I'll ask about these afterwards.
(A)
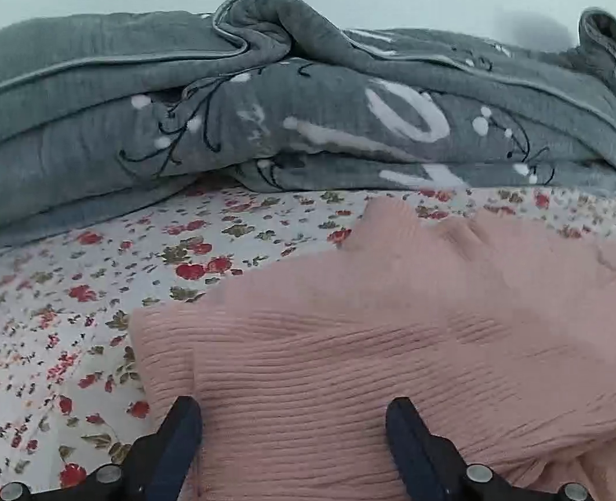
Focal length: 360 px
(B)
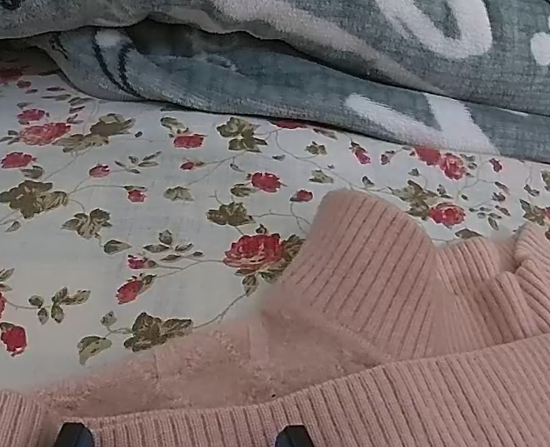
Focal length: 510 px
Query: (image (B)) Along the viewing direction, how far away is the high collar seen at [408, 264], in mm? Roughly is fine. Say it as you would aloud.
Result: One hundred fifty-seven millimetres.
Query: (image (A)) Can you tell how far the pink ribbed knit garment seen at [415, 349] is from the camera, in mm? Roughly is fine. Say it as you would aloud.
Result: One hundred thirty-six millimetres.
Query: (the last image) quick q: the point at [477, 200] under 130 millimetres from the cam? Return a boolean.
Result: False
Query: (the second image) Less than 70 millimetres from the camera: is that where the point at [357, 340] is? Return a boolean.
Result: False
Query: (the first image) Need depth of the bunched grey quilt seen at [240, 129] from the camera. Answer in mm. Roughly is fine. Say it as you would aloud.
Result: Three hundred twenty-one millimetres.
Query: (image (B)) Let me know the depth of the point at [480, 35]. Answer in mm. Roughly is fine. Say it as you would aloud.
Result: Two hundred fifty-two millimetres.
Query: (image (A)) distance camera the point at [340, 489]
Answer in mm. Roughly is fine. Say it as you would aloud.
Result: Eighty-six millimetres.
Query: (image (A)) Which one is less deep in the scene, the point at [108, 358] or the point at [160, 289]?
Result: The point at [108, 358].
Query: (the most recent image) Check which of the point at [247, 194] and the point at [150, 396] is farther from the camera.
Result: The point at [247, 194].
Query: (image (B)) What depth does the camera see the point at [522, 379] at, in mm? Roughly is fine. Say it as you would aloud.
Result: One hundred forty-one millimetres.
